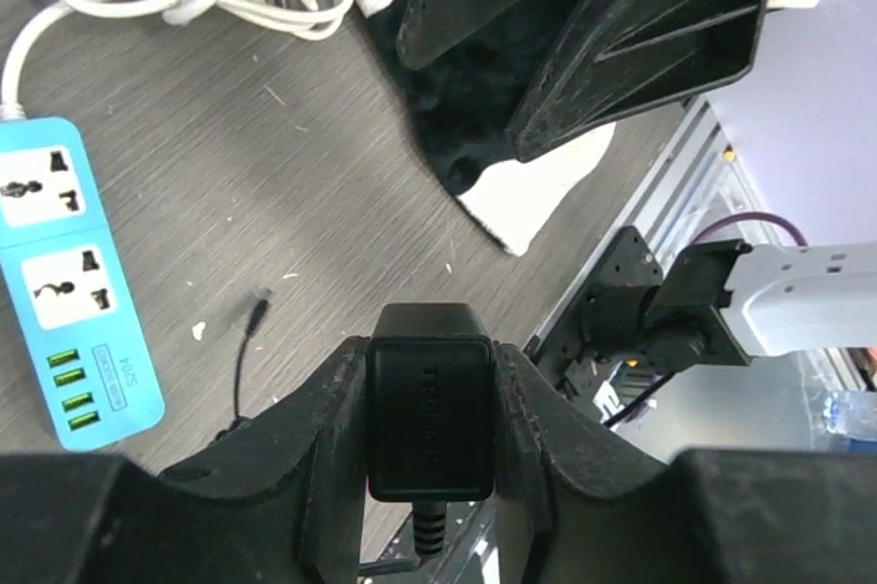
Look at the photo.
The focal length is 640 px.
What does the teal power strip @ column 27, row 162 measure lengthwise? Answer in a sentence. The maximum extent of the teal power strip @ column 27, row 162 is roughly 0.157 metres.
